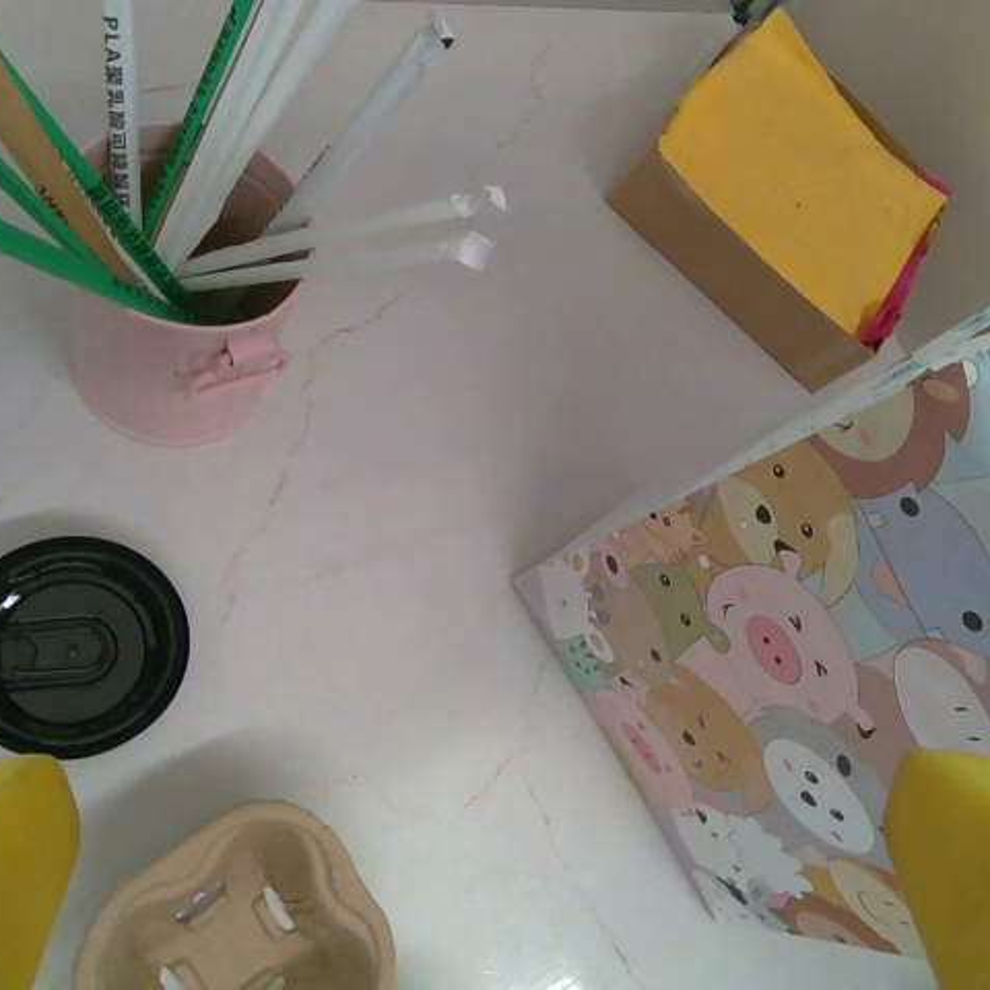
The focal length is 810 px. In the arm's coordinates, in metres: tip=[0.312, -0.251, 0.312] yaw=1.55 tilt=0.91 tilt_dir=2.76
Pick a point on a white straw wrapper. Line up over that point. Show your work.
White straw wrapper: pixel (471, 248)
Where the gripper would land: (196, 817)
Offset right in the image ≈ 0.046 m
Offset up in the image ≈ 0.171 m
Image right, in the arm's axes = (cos(yaw), sin(yaw)) = (cos(1.55), sin(1.55)) = (0.021, 1.000)
Image up, in the arm's axes = (-sin(yaw), cos(yaw)) = (-1.000, 0.021)
Move = offset right × image right + offset up × image up = 0.046 × (0.021, 1.000) + 0.171 × (-1.000, 0.021) = (-0.170, 0.050) m
New position = tip + move = (0.312, -0.251) + (-0.170, 0.050) = (0.142, -0.201) m
Length of the move = √((-0.170)² + 0.050²) = 0.177 m
Already lined up (within 0.02 m)? 0.177 ≥ 0.02, so no
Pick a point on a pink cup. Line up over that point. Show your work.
Pink cup: pixel (168, 382)
Where the gripper would land: (196, 817)
Offset right in the image ≈ -0.037 m
Offset up in the image ≈ 0.165 m
Image right, in the arm's axes = (cos(yaw), sin(yaw)) = (cos(1.55), sin(1.55)) = (0.021, 1.000)
Image up, in the arm's axes = (-sin(yaw), cos(yaw)) = (-1.000, 0.021)
Move = offset right × image right + offset up × image up = -0.037 × (0.021, 1.000) + 0.165 × (-1.000, 0.021) = (-0.166, -0.034) m
New position = tip + move = (0.312, -0.251) + (-0.166, -0.034) = (0.146, -0.285) m
Length of the move = √((-0.166)² + (-0.034)²) = 0.169 m
Already lined up (within 0.02 m)? 0.169 ≥ 0.02, so no
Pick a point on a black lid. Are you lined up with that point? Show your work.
Black lid: pixel (67, 638)
Where the gripper would land: (196, 817)
Offset right in the image ≈ -0.061 m
Offset up in the image ≈ 0.071 m
Image right, in the arm's axes = (cos(yaw), sin(yaw)) = (cos(1.55), sin(1.55)) = (0.021, 1.000)
Image up, in the arm's axes = (-sin(yaw), cos(yaw)) = (-1.000, 0.021)
Move = offset right × image right + offset up × image up = -0.061 × (0.021, 1.000) + 0.071 × (-1.000, 0.021) = (-0.072, -0.060) m
New position = tip + move = (0.312, -0.251) + (-0.072, -0.060) = (0.240, -0.311) m
Length of the move = √((-0.072)² + (-0.060)²) = 0.094 m
Lined up (within 0.02 m)? 0.094 ≥ 0.02, so no
